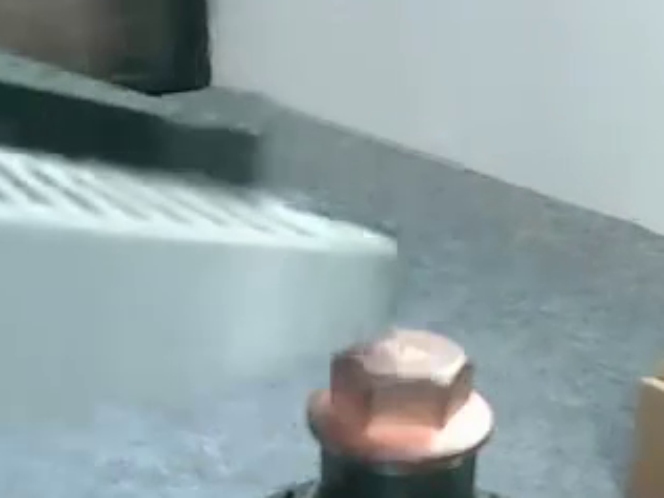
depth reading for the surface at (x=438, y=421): 4 in.
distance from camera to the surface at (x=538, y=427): 14 in.
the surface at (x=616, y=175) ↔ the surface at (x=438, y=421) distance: 19 in.
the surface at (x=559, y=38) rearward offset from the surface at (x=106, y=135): 16 in.
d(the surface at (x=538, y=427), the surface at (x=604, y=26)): 10 in.
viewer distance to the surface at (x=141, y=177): 5 in.
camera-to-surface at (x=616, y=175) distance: 21 in.
